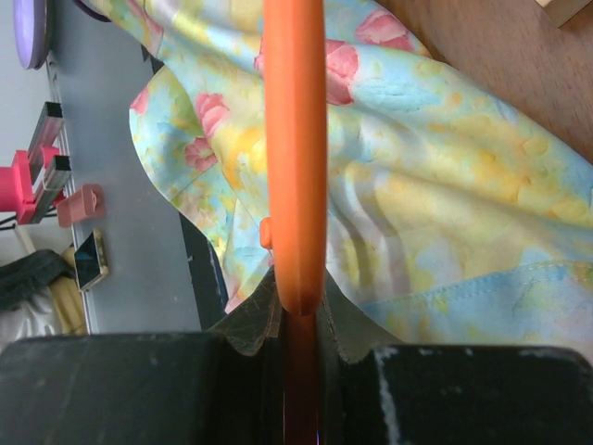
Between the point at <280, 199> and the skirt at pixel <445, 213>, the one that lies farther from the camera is the skirt at pixel <445, 213>.
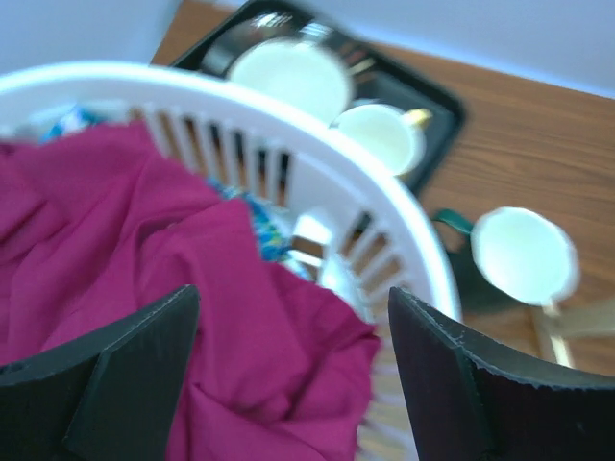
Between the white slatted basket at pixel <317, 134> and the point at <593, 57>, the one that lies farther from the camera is the point at <593, 57>.
